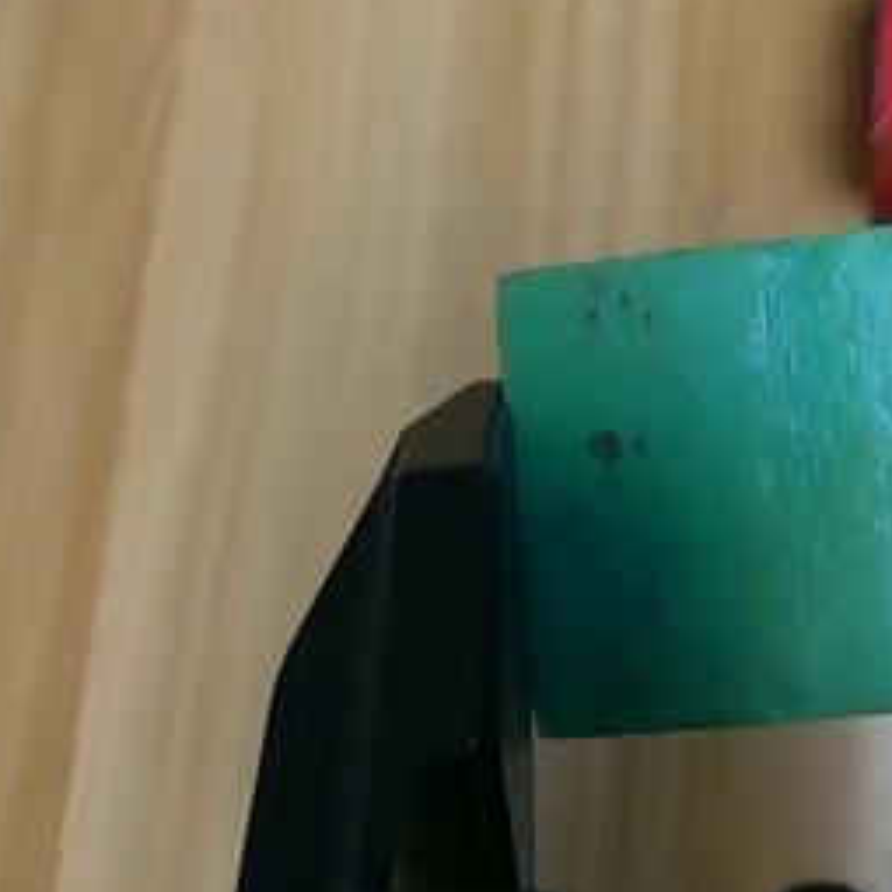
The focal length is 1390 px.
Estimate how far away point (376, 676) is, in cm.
8.9
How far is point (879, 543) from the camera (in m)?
0.116
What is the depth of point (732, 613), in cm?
11.7
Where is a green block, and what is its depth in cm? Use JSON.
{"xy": [750, 425], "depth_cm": 11.8}
